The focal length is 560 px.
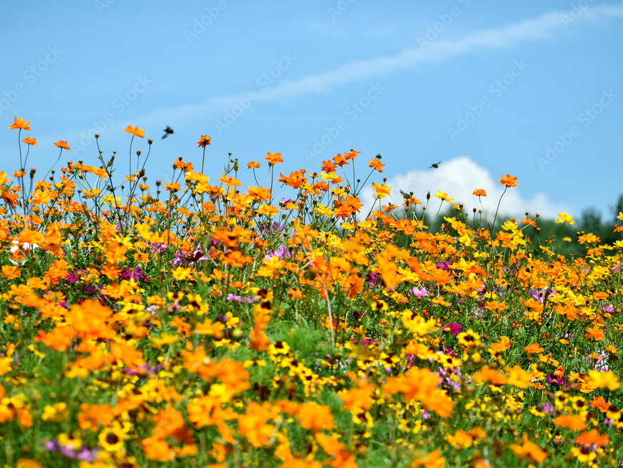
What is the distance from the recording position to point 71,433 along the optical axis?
6.38 ft

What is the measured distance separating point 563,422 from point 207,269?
2475mm

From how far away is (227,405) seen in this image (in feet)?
8.07

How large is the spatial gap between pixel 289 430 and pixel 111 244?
5.33ft

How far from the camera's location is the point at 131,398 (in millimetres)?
2182

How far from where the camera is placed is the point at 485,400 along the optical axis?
308 centimetres

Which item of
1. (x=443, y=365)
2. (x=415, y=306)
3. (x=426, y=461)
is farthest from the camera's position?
(x=415, y=306)

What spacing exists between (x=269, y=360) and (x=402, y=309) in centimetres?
109

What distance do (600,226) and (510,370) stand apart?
2357cm

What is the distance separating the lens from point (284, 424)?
2.32 metres

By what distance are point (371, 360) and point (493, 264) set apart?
252 centimetres

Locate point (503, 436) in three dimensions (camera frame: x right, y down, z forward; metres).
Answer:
(0.97, 1.02, 2.84)

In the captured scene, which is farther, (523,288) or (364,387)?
(523,288)

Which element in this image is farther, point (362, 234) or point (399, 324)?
point (362, 234)

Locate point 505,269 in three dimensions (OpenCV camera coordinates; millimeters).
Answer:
(1908, 345, 5525)

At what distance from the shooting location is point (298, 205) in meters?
4.45

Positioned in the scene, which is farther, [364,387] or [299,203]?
[299,203]

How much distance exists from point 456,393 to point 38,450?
81.1 inches

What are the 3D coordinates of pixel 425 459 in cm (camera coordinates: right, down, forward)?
(39, 77, 190)

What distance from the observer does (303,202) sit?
14.6 ft

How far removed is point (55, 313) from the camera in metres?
2.64

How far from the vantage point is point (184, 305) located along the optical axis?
3.00m

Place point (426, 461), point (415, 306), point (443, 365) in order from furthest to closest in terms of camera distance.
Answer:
point (415, 306)
point (443, 365)
point (426, 461)
